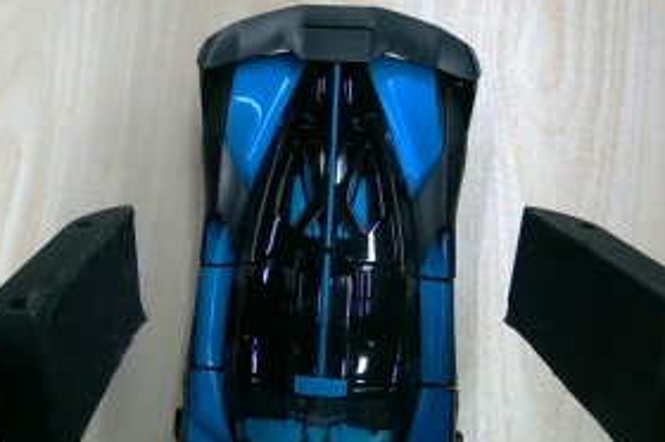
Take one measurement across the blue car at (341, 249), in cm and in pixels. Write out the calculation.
Actual size ≈ 6.1 cm
Edges: (202, 243), (451, 255)
Size in pixels = √((451 − 202)² + (255 − 243)²) = 249 px
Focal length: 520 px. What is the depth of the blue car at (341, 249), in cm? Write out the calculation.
Depth = focal length × actual size ÷ size in pixels = 520 × 6.1 ÷ 249 = 12.7 cm
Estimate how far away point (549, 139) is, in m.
0.152
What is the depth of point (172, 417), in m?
0.143
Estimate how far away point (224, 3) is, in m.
0.165
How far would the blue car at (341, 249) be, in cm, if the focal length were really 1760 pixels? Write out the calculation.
Depth = focal length × actual size ÷ size in pixels = 1760 × 6.1 ÷ 249 = 43.1 cm
